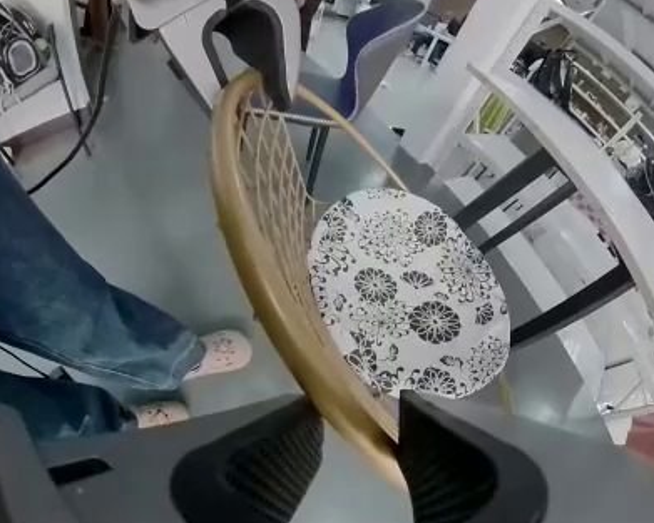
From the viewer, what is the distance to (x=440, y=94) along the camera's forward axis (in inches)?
44.50

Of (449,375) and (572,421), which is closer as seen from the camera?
(449,375)

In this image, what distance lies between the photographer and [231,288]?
0.816 metres

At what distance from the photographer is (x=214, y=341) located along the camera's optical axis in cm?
64.6

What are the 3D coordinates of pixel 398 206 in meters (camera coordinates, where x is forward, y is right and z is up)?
(0.489, 0.143, 0.112)

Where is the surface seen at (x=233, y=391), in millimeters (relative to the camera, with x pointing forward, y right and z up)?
(656, -272, -364)

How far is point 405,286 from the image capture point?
1.443 feet

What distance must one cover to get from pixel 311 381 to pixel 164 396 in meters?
0.751

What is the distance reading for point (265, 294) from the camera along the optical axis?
0.099m

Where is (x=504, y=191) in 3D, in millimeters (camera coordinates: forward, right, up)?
(503, 417, 173)

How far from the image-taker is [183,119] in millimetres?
1214

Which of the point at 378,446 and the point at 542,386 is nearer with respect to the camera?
the point at 378,446

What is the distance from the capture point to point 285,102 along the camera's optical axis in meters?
0.195

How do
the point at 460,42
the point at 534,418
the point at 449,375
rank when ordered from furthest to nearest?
the point at 460,42, the point at 534,418, the point at 449,375

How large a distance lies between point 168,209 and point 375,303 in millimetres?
904

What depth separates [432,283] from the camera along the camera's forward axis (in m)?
0.453

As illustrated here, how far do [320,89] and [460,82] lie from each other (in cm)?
76.0

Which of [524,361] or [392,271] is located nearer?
[392,271]

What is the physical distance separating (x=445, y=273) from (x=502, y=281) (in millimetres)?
914

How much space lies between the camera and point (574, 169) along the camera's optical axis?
25.9cm

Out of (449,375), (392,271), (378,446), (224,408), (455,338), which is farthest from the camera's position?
(224,408)

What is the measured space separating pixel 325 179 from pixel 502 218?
1.295 meters

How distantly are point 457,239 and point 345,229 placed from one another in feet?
0.844
